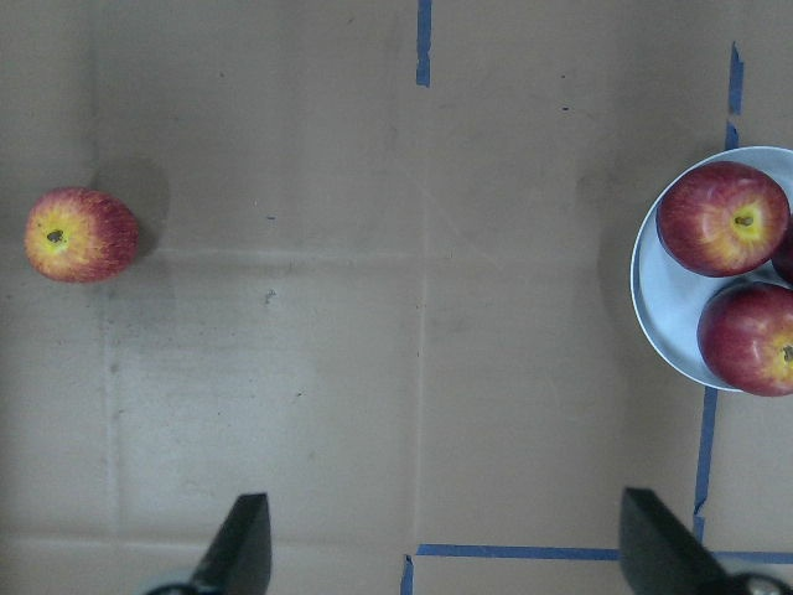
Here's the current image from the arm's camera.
Horizontal centring requires the plate located at (670, 294) to move toward the left.
Relative to the gripper, the streaked red apple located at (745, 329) is on the right.
